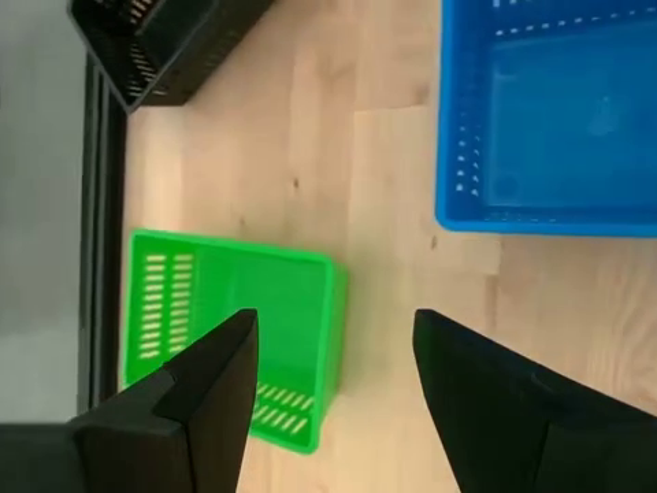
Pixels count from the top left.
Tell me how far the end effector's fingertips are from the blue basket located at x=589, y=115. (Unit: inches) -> 8.0
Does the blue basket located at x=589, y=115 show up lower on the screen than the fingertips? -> no
